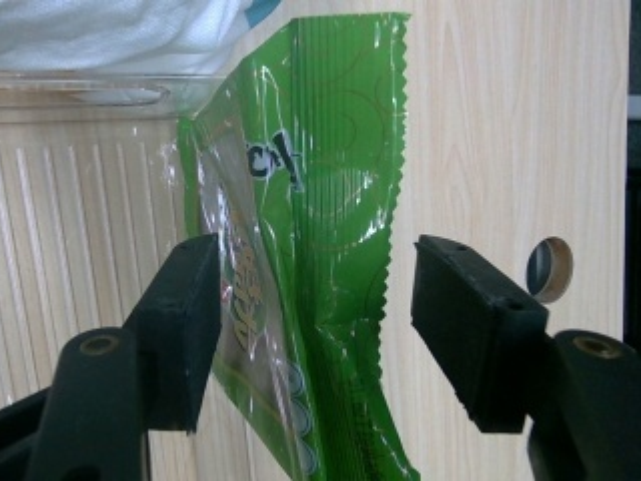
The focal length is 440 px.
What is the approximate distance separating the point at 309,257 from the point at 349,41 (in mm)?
37

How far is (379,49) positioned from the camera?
2.61 inches

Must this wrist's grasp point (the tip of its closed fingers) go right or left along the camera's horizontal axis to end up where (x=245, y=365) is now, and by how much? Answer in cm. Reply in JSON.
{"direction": "left", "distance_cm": 2.0}

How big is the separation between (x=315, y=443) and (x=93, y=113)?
6.78 inches

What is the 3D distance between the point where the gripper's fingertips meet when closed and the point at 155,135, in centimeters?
13.1

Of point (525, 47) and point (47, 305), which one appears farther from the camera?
point (525, 47)

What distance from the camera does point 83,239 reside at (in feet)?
0.628

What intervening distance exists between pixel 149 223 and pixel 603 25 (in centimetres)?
34.2

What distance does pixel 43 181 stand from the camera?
0.597 feet

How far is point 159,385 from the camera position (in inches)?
2.80

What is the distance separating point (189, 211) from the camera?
0.201m

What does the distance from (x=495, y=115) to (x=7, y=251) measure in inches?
11.37

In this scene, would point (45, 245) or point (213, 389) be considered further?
point (213, 389)

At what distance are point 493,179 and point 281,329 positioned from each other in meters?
0.256

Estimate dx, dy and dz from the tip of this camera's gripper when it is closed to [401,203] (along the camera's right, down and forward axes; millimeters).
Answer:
(50, -31, 155)

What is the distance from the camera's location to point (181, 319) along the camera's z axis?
0.069m

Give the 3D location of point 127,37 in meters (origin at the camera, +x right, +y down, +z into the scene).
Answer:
(-0.055, -0.058, 0.119)

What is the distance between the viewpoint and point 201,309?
0.081 meters

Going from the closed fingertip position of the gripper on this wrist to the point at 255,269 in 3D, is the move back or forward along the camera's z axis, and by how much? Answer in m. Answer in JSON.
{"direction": "back", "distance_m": 0.027}

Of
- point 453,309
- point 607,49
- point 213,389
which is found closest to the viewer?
point 453,309

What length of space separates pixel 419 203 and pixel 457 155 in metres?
0.041

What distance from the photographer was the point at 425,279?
0.100 meters

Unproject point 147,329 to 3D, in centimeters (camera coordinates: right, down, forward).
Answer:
(-2.8, 1.5, 6.9)

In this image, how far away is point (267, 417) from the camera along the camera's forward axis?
0.112m

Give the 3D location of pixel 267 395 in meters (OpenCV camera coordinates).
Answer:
(-0.013, 0.037, 0.103)

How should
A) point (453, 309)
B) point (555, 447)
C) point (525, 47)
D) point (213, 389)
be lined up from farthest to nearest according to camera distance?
1. point (525, 47)
2. point (213, 389)
3. point (453, 309)
4. point (555, 447)

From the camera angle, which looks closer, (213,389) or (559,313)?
(213,389)
